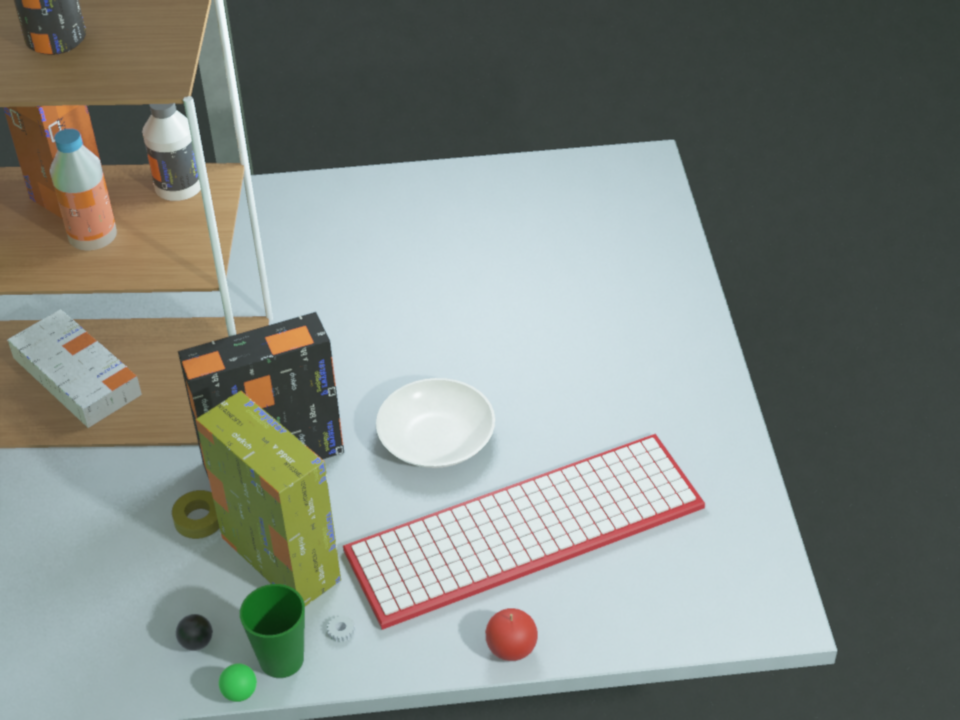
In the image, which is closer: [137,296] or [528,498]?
[528,498]

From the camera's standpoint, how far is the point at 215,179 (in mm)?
2027

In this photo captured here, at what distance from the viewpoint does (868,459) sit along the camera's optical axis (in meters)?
2.899

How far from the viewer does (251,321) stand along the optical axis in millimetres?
2236

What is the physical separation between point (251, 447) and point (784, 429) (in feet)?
4.699

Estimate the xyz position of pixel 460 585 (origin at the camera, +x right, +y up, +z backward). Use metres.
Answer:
(-0.023, -0.268, -1.891)

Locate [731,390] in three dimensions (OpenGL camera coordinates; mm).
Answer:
(337, -41, -2128)

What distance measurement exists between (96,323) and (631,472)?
79.2 centimetres

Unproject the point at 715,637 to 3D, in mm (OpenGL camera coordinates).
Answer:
(274, -323, -1851)

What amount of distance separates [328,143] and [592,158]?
124.0 cm

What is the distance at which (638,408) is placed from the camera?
6.920 feet

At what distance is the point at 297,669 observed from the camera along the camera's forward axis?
1827mm

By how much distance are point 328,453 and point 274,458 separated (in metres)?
0.285

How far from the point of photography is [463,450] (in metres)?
2.057

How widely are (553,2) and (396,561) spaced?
7.800 ft

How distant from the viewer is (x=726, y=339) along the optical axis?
2.197m

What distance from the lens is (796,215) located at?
3.385 metres

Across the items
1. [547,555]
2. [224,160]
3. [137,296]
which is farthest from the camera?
[224,160]

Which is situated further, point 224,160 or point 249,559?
point 224,160

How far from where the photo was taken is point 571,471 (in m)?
2.012

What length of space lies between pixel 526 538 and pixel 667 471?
20.8 centimetres

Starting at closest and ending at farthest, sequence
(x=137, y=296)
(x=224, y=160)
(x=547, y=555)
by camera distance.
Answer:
1. (x=547, y=555)
2. (x=137, y=296)
3. (x=224, y=160)
